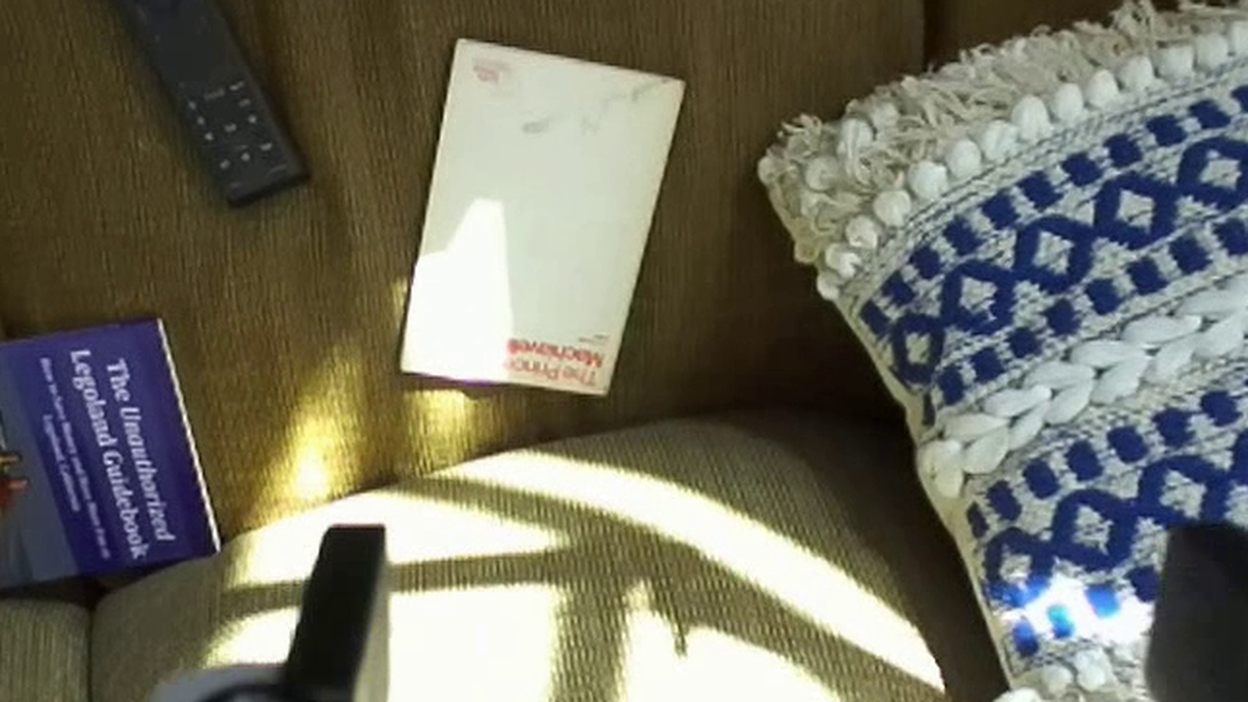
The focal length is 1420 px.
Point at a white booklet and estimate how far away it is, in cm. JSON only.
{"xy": [559, 124], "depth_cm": 76.2}
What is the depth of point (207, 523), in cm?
85.3
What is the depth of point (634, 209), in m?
0.787
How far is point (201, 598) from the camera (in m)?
0.819
